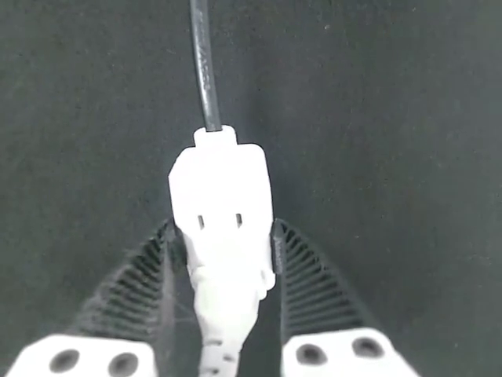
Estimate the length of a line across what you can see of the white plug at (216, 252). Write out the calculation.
True size ≈ 2.9 cm
Edge pixels: (187, 256), (270, 246)
Size in pixels = sqrt((270 - 187)^2 + (256 - 246)^2) = 84 px
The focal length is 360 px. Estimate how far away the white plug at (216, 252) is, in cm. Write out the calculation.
Depth = focal length * true size / size in pixels = 360 * 2.9 / 84 = 12.4 cm
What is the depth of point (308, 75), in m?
0.163
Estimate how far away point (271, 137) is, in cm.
16.0
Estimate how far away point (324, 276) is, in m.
0.101
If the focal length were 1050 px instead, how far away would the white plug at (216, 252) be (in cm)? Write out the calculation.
Depth = focal length * true size / size in pixels = 1050 * 2.9 / 84 = 36.2 cm
